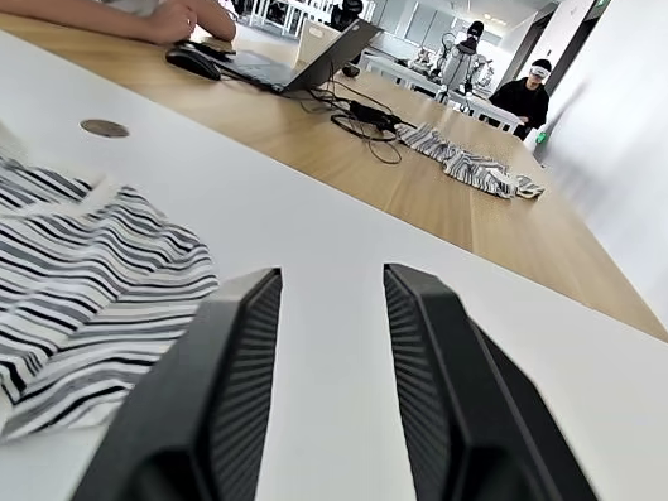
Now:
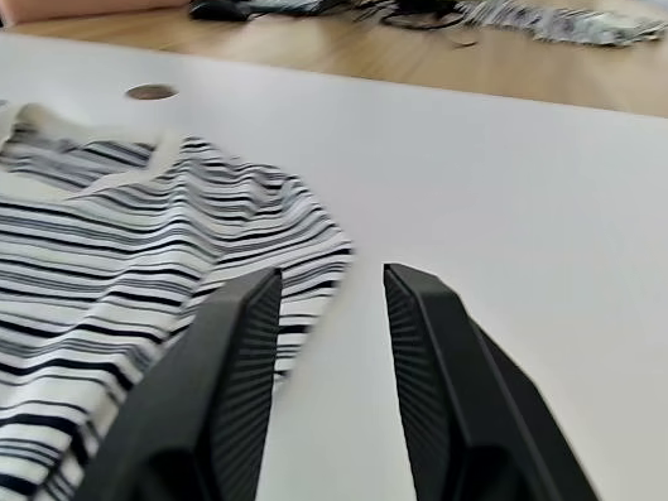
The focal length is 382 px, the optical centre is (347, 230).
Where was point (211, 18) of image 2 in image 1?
[185, 67]
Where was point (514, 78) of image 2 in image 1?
[414, 203]
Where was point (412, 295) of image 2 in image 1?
on the gripper
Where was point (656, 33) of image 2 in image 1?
[532, 194]
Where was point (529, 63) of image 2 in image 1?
[430, 193]
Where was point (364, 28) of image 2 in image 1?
[314, 120]
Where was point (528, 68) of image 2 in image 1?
[428, 197]
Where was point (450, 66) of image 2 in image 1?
[370, 177]
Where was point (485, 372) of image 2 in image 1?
on the gripper
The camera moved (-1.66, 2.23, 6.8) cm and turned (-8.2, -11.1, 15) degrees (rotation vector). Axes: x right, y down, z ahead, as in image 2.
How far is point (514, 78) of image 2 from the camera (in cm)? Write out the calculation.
In image 1: (414, 203)
Lens distortion: small
Corrected for the turn = (414, 203) rotated by (8.2, 11.1, -15) degrees = (478, 116)
Disparity in y = 116 - 78 = 38 px
Pixels from centre = 116 - 230 = -114 px
Depth = (focal length * move down - pixels from centre * move ahead) / disparity = (382 * 2.23 - (-114) * 6.8) / 38 = (851.86 - (-775.2)) / 38 = 1627.06 / 38 = 42.8 cm
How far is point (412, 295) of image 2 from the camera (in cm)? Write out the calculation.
In image 1: it moves with the camera, so can't triangulate
Depth ≈ 7.7 cm
